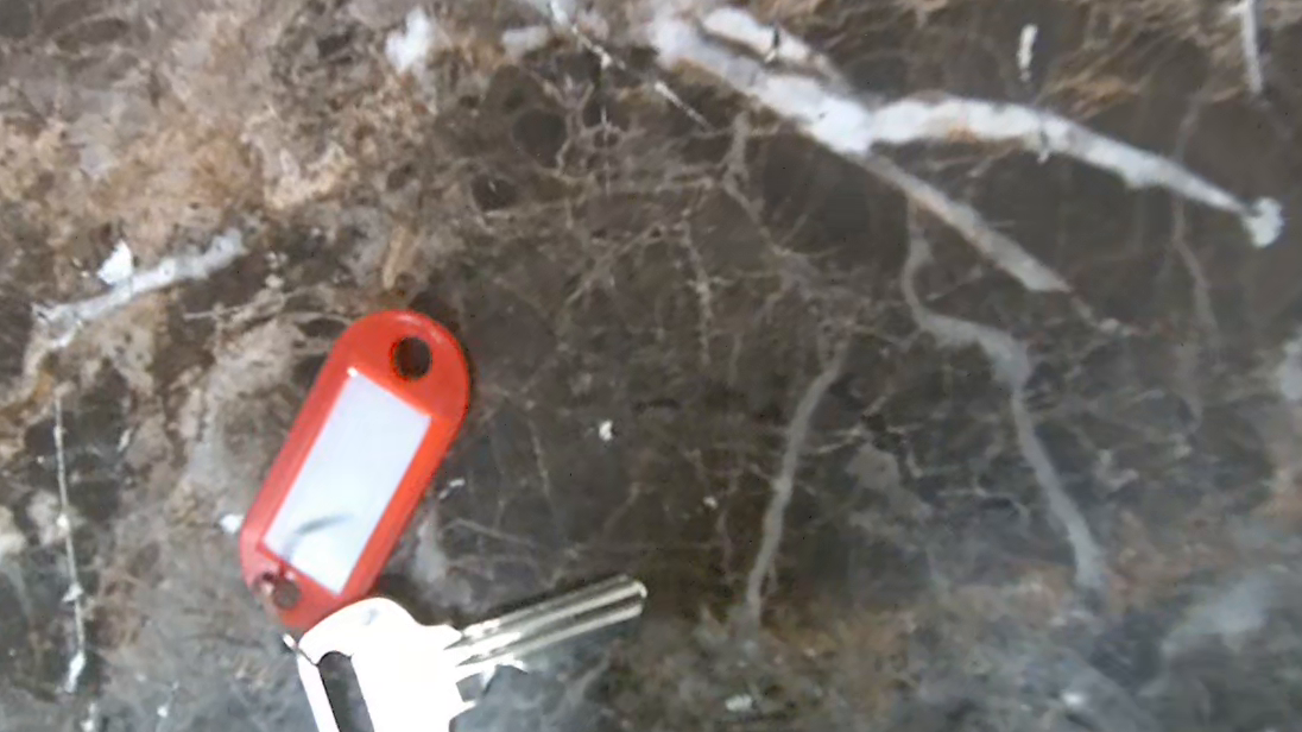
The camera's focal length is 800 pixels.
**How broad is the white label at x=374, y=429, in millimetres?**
14 mm

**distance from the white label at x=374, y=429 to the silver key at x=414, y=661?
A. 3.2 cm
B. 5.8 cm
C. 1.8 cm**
A. 3.2 cm

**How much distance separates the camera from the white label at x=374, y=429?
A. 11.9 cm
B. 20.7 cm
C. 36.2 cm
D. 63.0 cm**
A. 11.9 cm

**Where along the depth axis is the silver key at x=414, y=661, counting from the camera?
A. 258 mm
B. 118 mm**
B. 118 mm

